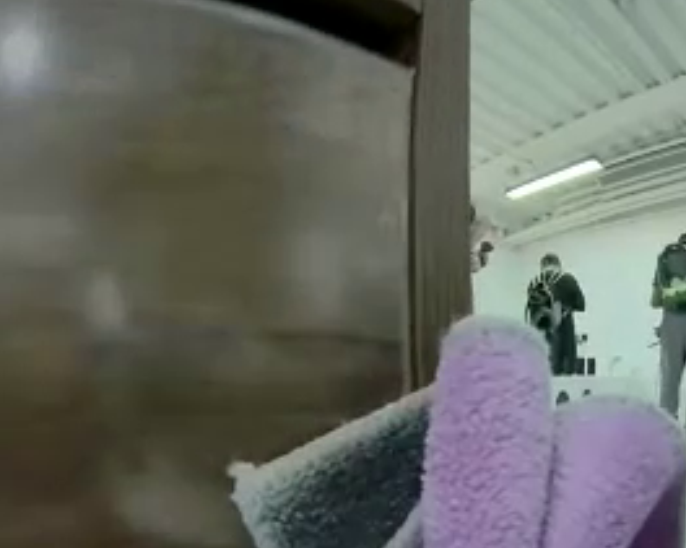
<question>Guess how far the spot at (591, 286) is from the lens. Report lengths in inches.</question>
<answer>It's 167.2 in away.</answer>
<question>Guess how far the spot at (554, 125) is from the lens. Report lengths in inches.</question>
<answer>It's 136.9 in away.</answer>
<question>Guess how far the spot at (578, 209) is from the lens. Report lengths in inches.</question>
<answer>It's 171.6 in away.</answer>
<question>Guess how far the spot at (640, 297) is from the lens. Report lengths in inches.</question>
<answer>It's 142.0 in away.</answer>
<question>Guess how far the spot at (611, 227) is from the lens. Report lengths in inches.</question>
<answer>It's 163.5 in away.</answer>
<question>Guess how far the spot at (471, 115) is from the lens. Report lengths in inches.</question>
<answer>It's 142.2 in away.</answer>
